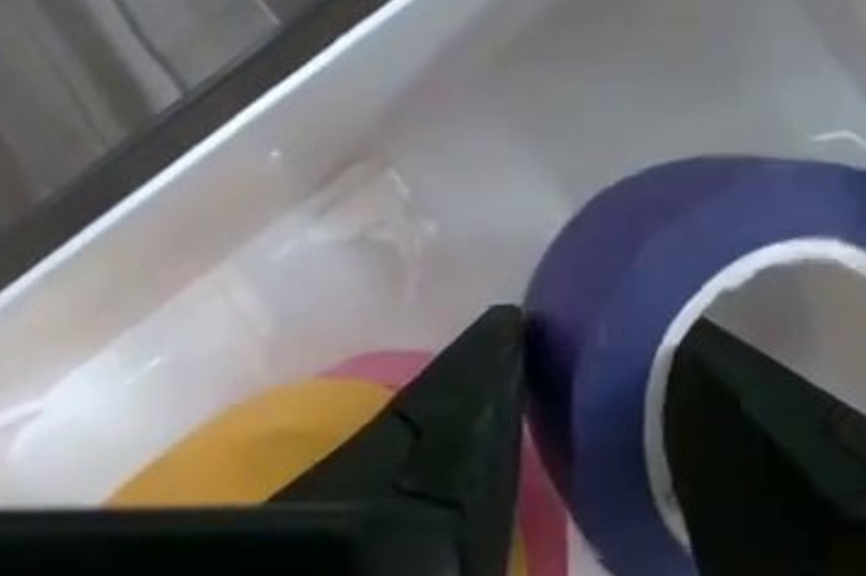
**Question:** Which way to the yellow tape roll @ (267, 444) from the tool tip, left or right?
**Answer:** Left.

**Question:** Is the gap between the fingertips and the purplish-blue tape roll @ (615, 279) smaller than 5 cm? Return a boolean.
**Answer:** True

